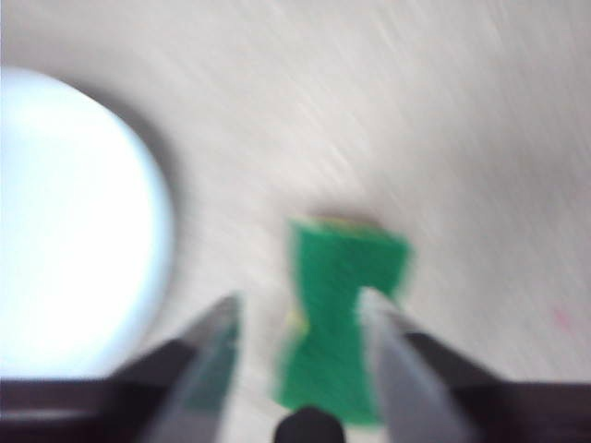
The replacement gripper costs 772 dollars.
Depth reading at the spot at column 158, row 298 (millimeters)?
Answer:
261 mm.
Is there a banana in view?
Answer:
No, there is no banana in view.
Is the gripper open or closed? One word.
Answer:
Open
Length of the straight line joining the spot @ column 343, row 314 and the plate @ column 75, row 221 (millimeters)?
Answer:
179 mm.
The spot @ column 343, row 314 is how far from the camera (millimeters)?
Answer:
223 mm.
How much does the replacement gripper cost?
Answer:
772 dollars
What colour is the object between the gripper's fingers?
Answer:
It is green.
